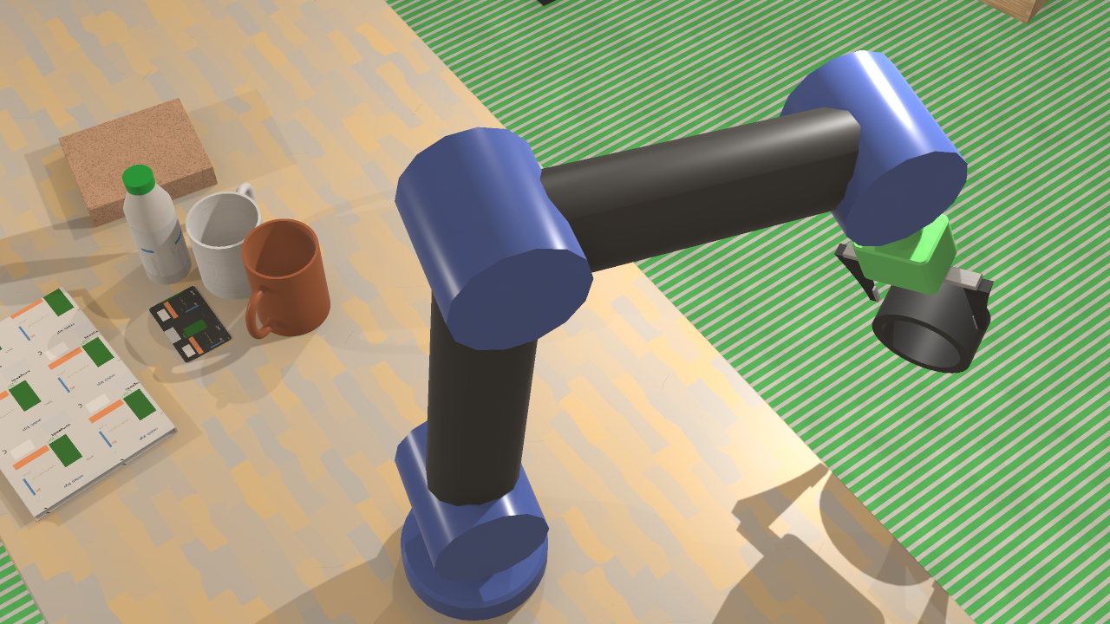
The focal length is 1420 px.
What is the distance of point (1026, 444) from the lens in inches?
86.07

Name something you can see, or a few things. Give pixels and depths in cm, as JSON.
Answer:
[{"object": "book", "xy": [68, 406], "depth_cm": 142.4}]

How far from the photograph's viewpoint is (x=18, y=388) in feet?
4.711

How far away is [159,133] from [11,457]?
16.53 inches

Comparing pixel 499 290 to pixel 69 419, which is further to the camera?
pixel 69 419

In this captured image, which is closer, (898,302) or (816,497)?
(898,302)

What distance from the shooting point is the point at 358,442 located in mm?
1414

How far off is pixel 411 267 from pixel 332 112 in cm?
25.5

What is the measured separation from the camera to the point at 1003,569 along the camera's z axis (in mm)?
2062

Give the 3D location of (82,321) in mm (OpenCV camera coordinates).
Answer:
(-494, 10, 1485)

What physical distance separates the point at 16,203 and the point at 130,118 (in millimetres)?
158

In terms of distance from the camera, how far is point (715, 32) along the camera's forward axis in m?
2.714

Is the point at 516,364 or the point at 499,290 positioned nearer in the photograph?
the point at 499,290

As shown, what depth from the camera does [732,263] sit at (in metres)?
2.387

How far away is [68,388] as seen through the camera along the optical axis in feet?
4.712

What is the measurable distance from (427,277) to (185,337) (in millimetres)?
616

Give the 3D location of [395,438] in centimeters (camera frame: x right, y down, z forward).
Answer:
(-16.0, 12.6, 141.8)

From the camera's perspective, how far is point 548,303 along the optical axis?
3.141ft
